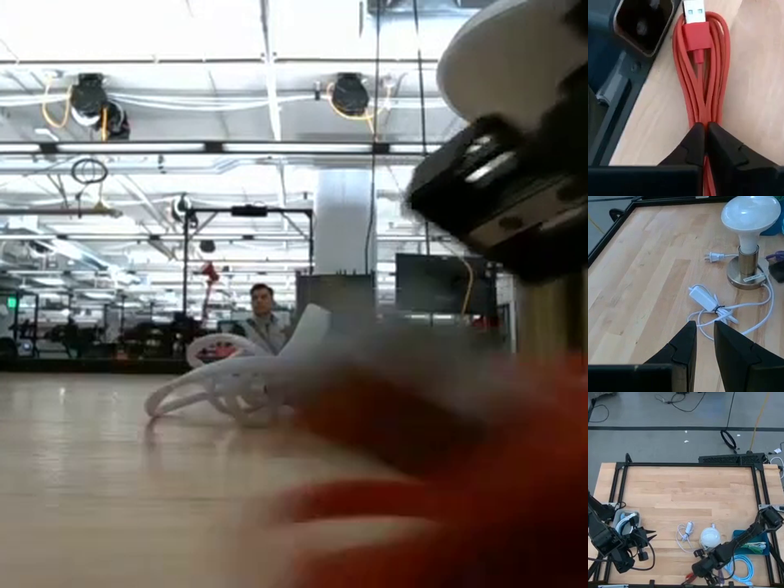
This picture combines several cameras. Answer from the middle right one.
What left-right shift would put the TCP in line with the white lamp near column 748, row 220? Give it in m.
For the white lamp near column 748, row 220: 0.087 m right.

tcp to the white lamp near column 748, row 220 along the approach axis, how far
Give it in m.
About 0.206 m along the axis.

